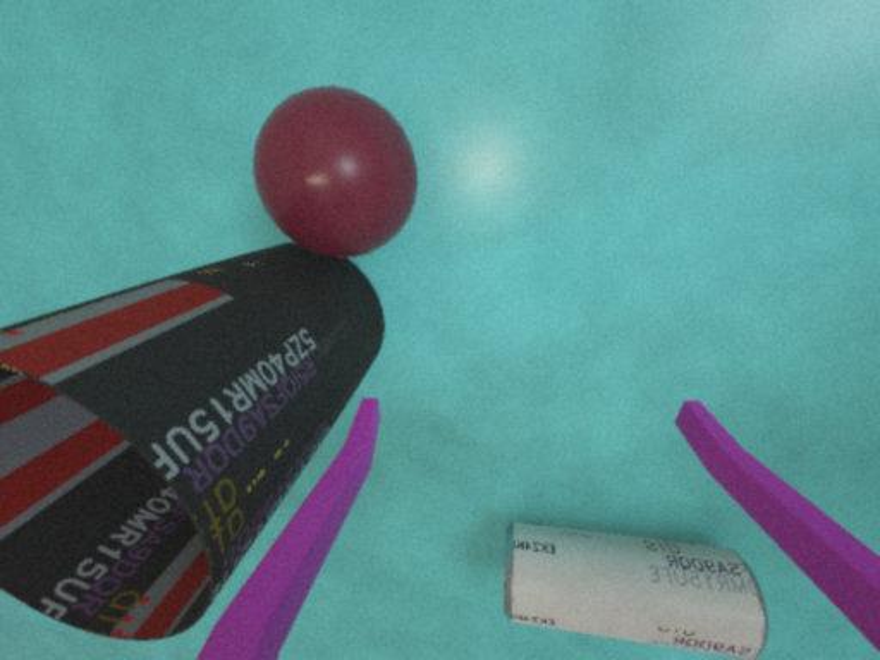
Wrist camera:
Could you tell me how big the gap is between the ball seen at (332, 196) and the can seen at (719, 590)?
about 18.6 centimetres
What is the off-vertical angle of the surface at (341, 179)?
about 67 degrees
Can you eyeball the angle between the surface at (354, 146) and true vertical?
about 51 degrees
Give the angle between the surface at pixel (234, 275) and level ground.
about 89 degrees
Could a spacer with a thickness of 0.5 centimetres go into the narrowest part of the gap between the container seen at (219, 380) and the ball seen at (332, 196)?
yes
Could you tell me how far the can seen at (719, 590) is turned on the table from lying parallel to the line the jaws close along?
about 2 degrees
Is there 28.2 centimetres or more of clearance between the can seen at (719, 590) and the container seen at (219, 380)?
no
